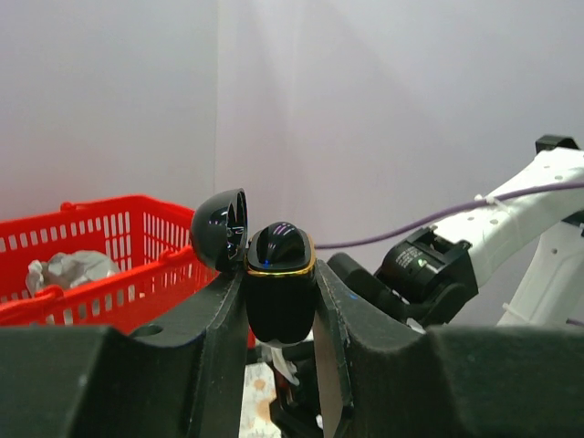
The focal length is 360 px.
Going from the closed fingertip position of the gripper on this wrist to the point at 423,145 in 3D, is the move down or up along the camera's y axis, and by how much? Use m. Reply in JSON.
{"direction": "up", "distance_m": 0.176}

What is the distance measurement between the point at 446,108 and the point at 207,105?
1.980ft

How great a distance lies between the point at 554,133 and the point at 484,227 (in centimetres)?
41.8

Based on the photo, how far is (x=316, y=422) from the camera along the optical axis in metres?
0.072

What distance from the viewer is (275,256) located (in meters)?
0.108

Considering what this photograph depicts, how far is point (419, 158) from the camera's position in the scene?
2.446ft

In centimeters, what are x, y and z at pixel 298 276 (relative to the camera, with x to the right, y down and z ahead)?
(0.4, 1.6, 10.8)

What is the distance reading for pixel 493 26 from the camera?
2.046 ft

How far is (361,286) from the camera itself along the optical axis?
31.2 cm

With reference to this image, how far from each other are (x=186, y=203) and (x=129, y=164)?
0.700ft

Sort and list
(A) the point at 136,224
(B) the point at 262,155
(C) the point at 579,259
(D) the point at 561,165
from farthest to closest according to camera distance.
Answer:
(B) the point at 262,155 > (A) the point at 136,224 > (C) the point at 579,259 > (D) the point at 561,165

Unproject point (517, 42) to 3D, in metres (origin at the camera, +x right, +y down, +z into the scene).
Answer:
(0.403, -0.311, 0.611)

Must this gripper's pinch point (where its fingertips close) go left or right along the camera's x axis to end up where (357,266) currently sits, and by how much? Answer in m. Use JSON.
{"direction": "right", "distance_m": 0.064}

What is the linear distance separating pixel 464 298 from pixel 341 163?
21.80 inches

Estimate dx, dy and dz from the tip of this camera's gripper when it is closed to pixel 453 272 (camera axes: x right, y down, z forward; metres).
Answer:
(0.155, 0.028, 0.177)

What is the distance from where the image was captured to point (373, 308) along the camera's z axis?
8.8cm

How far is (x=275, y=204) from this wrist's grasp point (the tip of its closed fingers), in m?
0.820

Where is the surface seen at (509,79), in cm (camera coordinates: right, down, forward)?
(40.1, -25.4, 63.1)

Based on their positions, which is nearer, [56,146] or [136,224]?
[56,146]

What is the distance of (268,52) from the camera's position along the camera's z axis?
0.868 m

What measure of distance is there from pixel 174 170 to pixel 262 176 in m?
0.229

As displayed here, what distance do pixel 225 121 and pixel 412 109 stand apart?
19.67 inches

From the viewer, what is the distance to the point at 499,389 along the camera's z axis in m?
0.030

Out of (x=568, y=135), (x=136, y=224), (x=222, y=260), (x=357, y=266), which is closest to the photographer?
(x=222, y=260)

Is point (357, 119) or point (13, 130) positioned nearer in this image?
point (13, 130)

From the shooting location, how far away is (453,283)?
324 mm

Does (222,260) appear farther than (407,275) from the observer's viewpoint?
No
